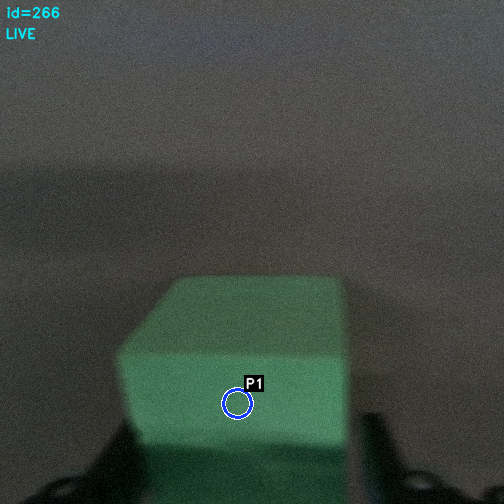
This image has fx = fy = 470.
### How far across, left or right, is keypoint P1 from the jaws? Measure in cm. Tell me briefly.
Best guess: 0.3 cm to the left.

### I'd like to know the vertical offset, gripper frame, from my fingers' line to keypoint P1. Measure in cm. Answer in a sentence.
Jog 2.5 cm up.

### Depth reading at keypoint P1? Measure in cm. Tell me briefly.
12.6 cm, roughly.

